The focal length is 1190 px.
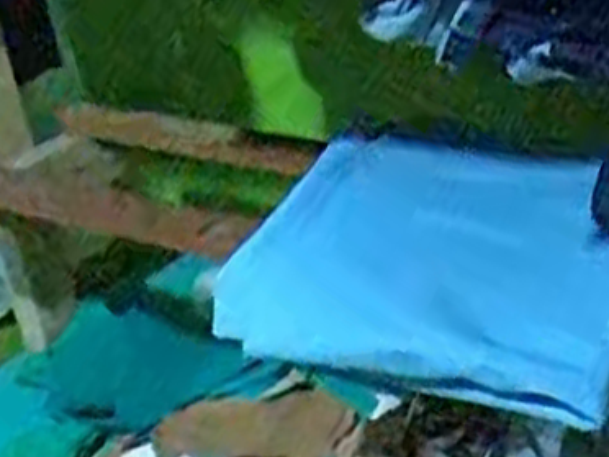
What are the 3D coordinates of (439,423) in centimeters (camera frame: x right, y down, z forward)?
(10.9, 15.7, 96.5)

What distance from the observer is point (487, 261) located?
776mm

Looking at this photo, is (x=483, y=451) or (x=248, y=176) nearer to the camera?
(x=483, y=451)

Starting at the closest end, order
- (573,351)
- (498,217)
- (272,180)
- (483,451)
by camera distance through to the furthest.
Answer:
(573,351) < (498,217) < (483,451) < (272,180)

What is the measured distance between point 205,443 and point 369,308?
1.215 ft

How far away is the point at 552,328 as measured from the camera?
696 mm

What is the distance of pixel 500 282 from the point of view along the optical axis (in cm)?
74.5

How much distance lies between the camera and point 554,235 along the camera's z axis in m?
0.760

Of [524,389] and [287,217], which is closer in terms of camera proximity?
[524,389]

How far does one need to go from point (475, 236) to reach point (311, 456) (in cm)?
31.4

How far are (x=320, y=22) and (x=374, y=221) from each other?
0.494ft

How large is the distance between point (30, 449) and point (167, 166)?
28.9 cm

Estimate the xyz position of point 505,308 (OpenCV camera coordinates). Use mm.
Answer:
(122, 49, 722)

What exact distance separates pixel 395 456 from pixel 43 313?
439 mm

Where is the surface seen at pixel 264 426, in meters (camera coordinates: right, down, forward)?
(-0.035, 0.174, 1.059)

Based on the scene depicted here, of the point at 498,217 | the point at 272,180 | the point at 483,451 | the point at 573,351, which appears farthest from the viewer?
the point at 272,180

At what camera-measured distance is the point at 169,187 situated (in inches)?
46.45

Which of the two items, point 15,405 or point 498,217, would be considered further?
point 15,405

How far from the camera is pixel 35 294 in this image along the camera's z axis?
1225 millimetres

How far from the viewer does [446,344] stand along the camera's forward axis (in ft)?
2.343

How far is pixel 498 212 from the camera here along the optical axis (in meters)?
0.809

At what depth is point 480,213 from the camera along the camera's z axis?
815mm

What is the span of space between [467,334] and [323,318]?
91mm
